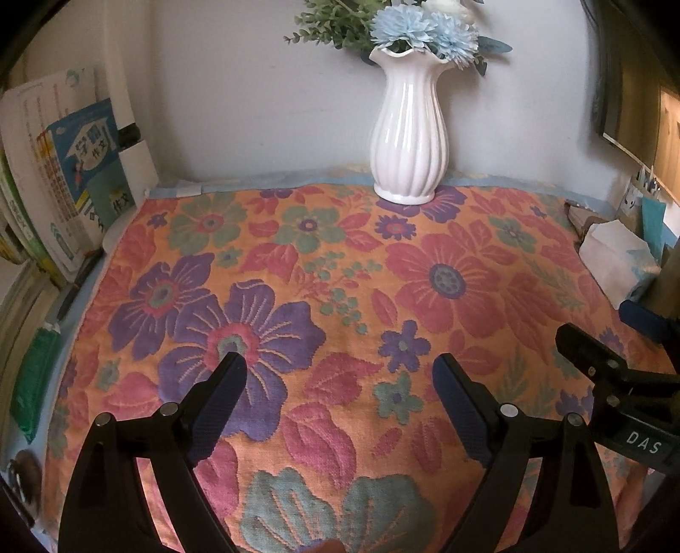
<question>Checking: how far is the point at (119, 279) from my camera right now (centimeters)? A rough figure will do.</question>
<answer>20</answer>
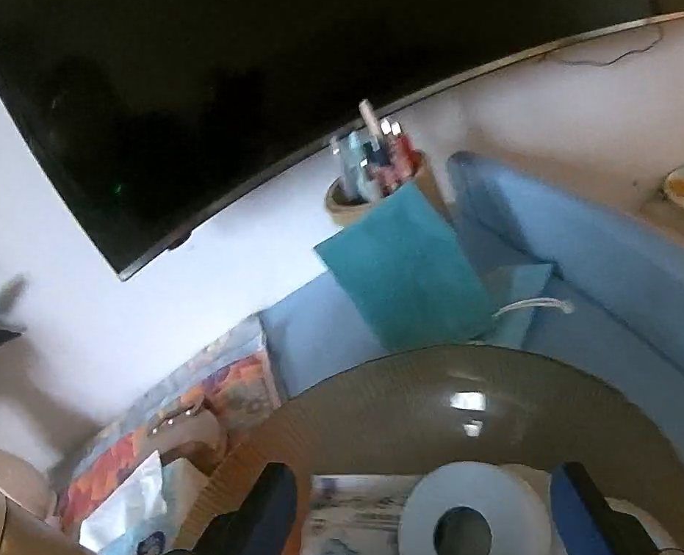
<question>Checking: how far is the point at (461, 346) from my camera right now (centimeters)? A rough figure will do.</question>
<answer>26</answer>
